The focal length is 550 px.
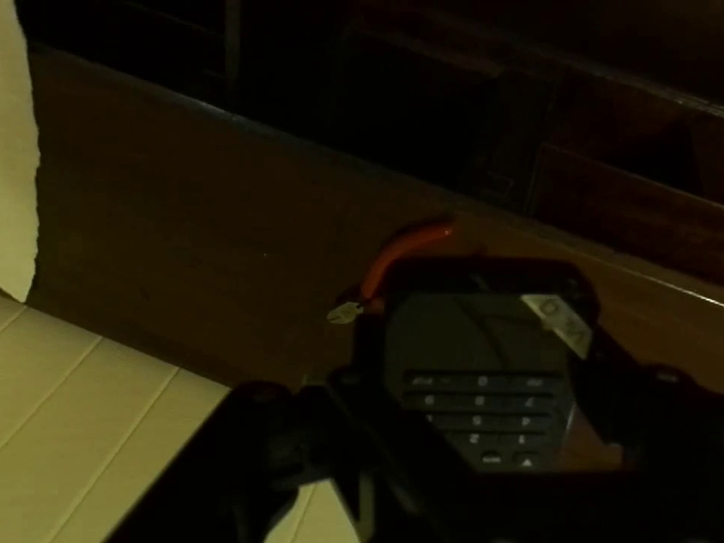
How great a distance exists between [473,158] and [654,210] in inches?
5.46

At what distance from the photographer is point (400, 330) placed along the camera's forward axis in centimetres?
14.9

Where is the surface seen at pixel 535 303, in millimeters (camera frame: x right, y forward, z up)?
(46, 147, -9)

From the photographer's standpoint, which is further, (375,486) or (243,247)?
(243,247)

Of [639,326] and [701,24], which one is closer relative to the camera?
[639,326]

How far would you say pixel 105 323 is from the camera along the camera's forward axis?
49.5 centimetres

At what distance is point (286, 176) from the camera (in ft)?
1.078

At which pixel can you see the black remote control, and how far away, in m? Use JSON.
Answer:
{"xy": [480, 357], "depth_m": 0.152}

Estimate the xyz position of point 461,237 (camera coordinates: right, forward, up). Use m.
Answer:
(0.058, 0.317, 0.019)

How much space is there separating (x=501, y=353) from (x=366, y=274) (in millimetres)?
198

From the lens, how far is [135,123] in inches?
13.39

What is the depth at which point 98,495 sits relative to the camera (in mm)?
418

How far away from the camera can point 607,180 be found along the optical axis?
1.264 ft

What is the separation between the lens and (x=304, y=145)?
1.035 ft

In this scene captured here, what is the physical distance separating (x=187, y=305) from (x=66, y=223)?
0.107m

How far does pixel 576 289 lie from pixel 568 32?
39.2 centimetres

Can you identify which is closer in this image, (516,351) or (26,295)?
(516,351)

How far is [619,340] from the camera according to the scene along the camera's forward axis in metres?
0.323

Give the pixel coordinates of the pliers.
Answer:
(409,247)
